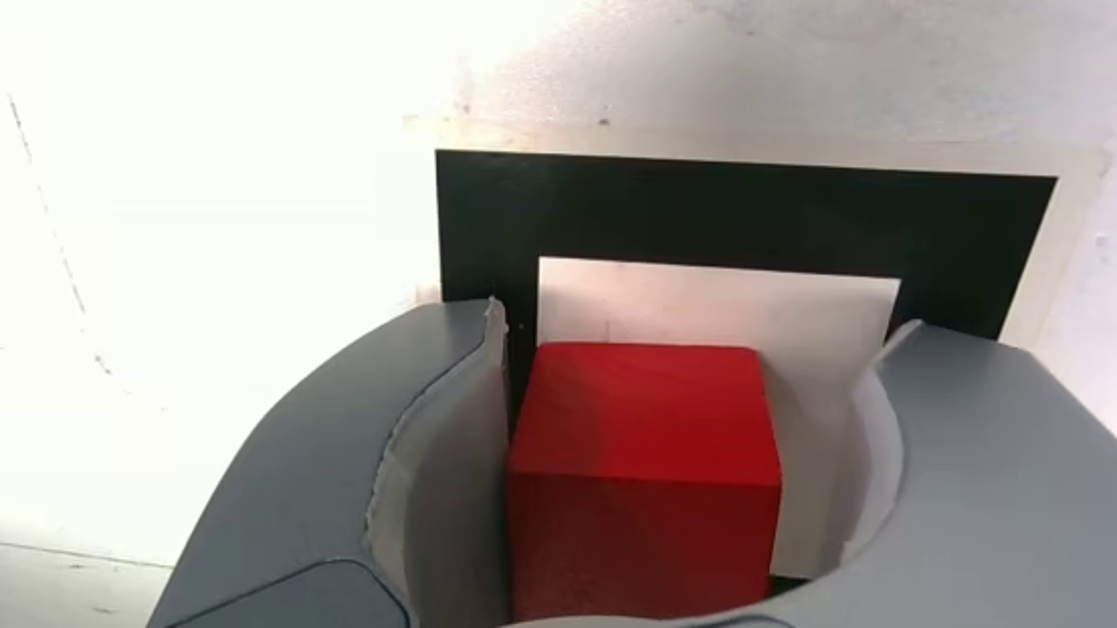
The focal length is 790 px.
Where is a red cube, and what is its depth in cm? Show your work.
Position in the image: (643, 479)
Edges: (507, 482), (778, 478)
Apparent size = √((778 - 507)² + (482 - 478)²) = 271 px
True size ≈ 3.9 cm
Distance from the camera = focal length · true size / apparent size = 790 · 3.9 / 271 = 11.4 cm
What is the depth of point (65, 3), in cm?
13.2
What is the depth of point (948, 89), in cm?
11.6
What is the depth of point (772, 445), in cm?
12.0
